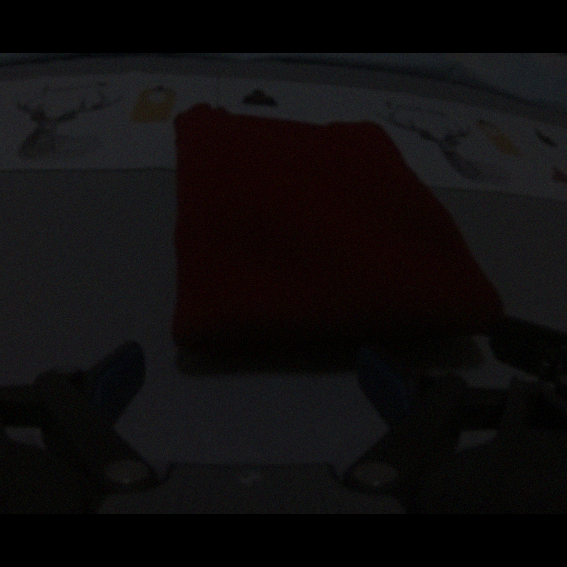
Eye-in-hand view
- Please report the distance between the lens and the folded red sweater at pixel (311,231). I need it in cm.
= 31.6
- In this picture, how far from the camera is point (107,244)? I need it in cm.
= 39.2
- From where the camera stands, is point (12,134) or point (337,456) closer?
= point (337,456)
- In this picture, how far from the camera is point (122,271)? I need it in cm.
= 37.3
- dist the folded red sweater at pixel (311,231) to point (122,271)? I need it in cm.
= 18.3
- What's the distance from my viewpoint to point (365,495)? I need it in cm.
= 5.9
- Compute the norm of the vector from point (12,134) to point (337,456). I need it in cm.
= 59.6
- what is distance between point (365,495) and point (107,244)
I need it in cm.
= 38.9
